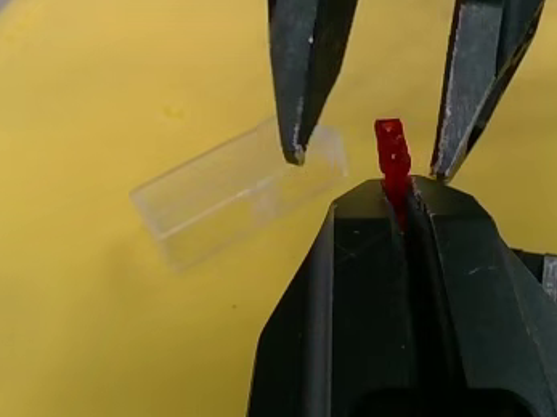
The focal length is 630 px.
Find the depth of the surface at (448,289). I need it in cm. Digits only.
6.6
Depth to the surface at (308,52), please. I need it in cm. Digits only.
11.6
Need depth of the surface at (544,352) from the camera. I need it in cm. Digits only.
6.2
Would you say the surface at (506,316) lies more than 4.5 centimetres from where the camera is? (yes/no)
yes
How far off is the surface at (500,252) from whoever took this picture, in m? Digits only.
0.070
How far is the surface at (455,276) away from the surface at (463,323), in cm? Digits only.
0.6
